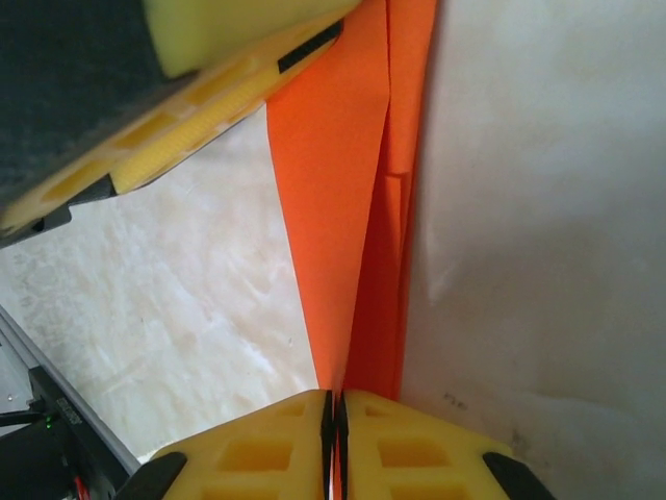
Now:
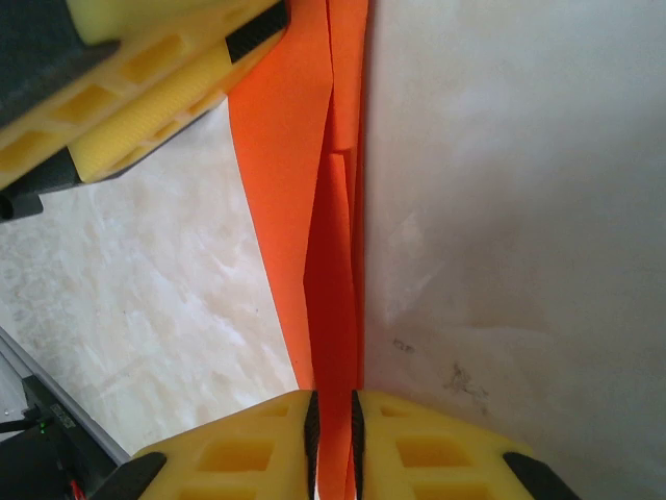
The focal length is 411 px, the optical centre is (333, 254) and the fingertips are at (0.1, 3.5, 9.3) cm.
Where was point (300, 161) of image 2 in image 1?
[349, 183]
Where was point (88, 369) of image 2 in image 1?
[98, 368]
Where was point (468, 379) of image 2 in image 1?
[528, 447]
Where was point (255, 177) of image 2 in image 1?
[295, 197]
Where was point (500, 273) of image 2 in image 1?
[577, 341]
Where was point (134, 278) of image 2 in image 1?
[155, 288]
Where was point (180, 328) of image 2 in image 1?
[202, 345]
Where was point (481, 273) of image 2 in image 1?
[554, 337]
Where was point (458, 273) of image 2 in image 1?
[526, 334]
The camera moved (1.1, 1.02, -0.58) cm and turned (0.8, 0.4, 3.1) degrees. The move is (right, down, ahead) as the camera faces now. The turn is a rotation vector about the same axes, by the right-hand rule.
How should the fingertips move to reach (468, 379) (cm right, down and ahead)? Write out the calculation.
In image 1: (528, 447)
Lens distortion: small
Corrected for the turn = (528, 447) rotated by (-0.8, -0.4, -3.1) degrees = (536, 443)
Parallax in x = 536 - 468 = 68 px
Pixels from centre = 536 - 333 = 203 px
Depth = (focal length × move right - pixels from centre × move ahead) / parallax = (411 × 1.1 - 203 × (-0.58)) / 68 = (452.1 - (-117.74)) / 68 = 569.84 / 68 = 8.4 cm
Right of the camera = (x - centre x) × depth / focal length = (468 - 333) × 8.4 / 411 = 2.8 cm
Down from the camera = (y - centre y) × depth / focal length = (379 - 254) × 8.4 / 411 = 2.6 cm
Offset = (right, down, depth) - fingertips = (2.8, 2.6, 8.4) - (0.1, 3.5, 9.3) = (2.7, -0.9, -0.9) cm
If I closed now, would that point be between the fingertips? maybe
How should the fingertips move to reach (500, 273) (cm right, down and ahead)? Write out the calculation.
In image 1: (577, 341)
Lens distortion: small
Corrected for the turn = (577, 341) rotated by (-0.8, -0.4, -3.1) degrees = (578, 333)
Parallax in x = 578 - 500 = 78 px
Pixels from centre = 578 - 333 = 245 px
Depth = (focal length × move right - pixels from centre × move ahead) / parallax = (411 × 1.1 - 245 × (-0.58)) / 78 = (452.1 - (-142.1)) / 78 = 594.2 / 78 = 7.6 cm
Right of the camera = (x - centre x) × depth / focal length = (500 - 333) × 7.6 / 411 = 3.1 cm
Down from the camera = (y - centre y) × depth / focal length = (273 - 254) × 7.6 / 411 = 0.4 cm
Offset = (right, down, depth) - fingertips = (3.1, 0.4, 7.6) - (0.1, 3.5, 9.3) = (3.0, -3.1, -1.7) cm
If I closed now, would that point be between the fingertips? no
